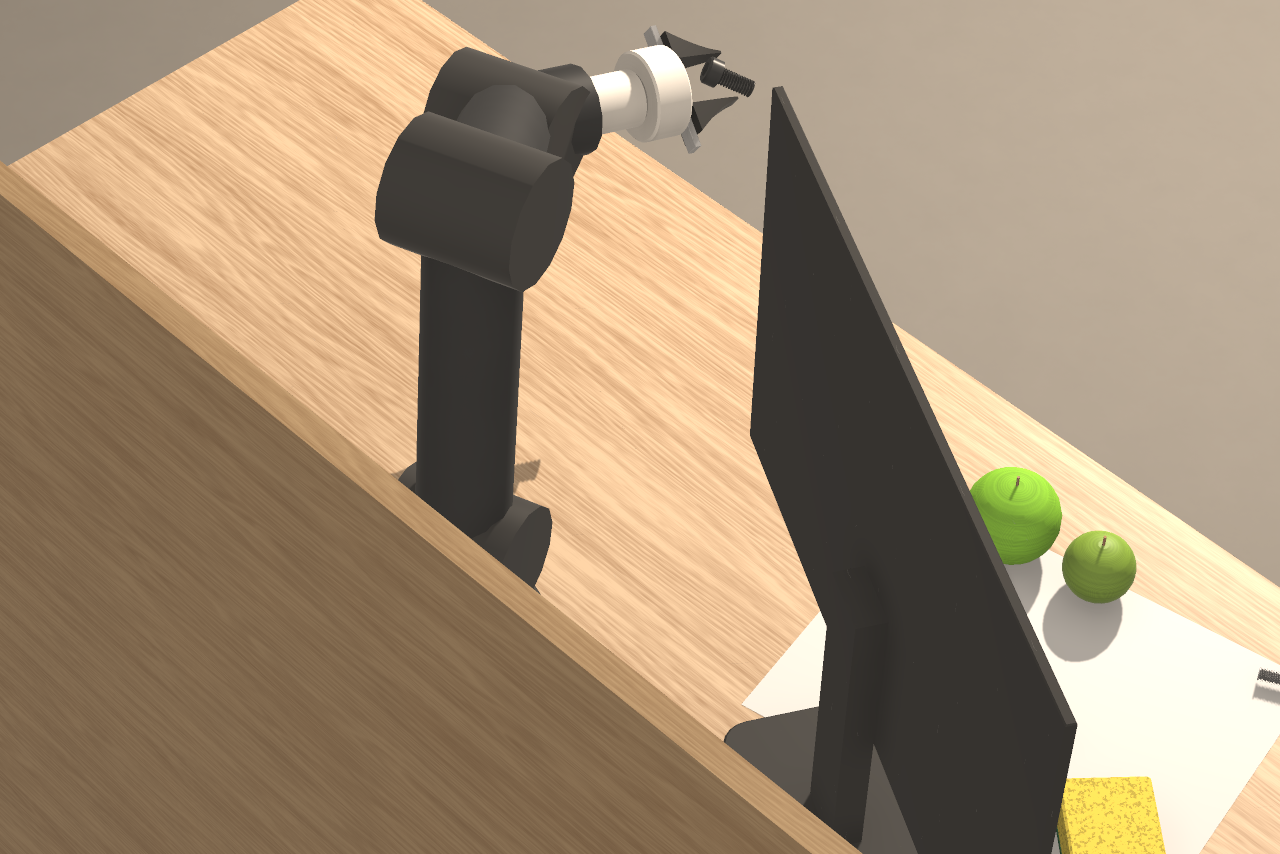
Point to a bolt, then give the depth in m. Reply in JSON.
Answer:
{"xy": [725, 77], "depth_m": 2.594}

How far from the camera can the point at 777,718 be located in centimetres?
241.7

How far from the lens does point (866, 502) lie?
2.14 meters

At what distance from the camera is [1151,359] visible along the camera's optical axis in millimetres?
3669

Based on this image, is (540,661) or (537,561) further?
(537,561)

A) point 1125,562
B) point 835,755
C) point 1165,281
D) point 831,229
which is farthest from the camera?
point 1165,281

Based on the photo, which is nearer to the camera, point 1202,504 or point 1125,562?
point 1125,562

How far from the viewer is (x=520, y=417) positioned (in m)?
2.66

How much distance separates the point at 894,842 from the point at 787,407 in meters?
0.35

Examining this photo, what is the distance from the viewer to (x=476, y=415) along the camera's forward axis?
7.383 feet

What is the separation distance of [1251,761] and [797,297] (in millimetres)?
555

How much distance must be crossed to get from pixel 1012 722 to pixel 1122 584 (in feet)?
2.02

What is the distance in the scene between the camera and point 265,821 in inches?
88.01

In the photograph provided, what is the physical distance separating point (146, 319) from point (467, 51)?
65.6cm

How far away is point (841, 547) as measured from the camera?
2237mm

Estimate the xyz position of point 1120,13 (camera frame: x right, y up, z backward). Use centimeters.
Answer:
(66.5, 57.3, -412.9)

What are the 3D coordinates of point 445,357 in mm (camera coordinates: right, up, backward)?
(-145, 52, -2216)

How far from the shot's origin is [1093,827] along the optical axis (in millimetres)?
2314
